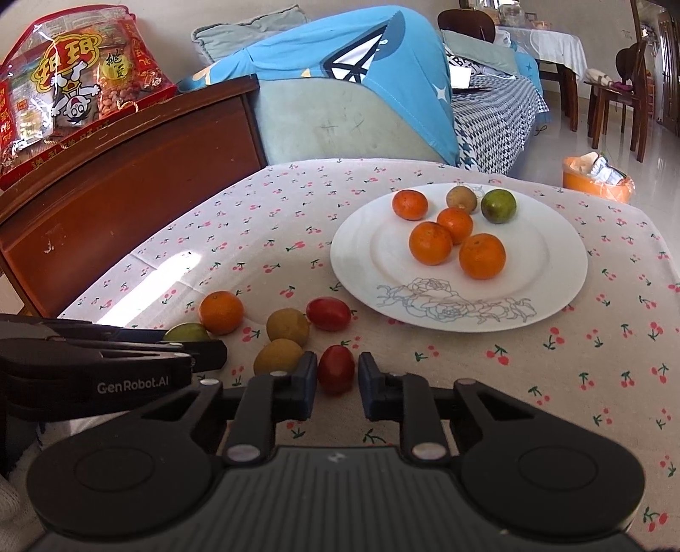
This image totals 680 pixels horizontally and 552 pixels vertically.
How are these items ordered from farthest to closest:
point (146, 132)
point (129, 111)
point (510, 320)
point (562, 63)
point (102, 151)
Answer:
point (562, 63)
point (129, 111)
point (146, 132)
point (102, 151)
point (510, 320)

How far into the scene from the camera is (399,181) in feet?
1.22

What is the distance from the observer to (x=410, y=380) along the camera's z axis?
0.09 m

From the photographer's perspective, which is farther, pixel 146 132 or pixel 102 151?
pixel 146 132

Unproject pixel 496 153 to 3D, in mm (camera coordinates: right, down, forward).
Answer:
(372, -306, 621)

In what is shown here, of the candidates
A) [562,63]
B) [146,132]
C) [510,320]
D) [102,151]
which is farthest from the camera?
[562,63]

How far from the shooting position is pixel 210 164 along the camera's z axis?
17.31 inches

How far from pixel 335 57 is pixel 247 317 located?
0.35 m

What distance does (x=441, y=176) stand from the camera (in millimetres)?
352

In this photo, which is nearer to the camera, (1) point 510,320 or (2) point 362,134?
(1) point 510,320

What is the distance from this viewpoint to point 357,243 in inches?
10.10

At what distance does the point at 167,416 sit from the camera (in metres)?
0.07

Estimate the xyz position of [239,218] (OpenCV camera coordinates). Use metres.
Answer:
(-0.115, -0.080, 0.363)

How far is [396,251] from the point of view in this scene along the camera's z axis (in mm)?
246

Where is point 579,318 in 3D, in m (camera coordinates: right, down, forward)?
(0.158, 0.021, 0.160)

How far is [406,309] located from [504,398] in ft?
0.36

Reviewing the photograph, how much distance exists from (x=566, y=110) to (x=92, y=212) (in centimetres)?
306.7

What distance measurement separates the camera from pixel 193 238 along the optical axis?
34.4cm

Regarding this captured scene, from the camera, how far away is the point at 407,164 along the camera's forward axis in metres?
0.39

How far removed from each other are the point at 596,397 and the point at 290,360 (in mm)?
163

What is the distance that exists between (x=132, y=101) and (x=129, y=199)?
10.80 inches

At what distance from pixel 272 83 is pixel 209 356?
448mm

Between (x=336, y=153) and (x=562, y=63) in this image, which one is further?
(x=562, y=63)
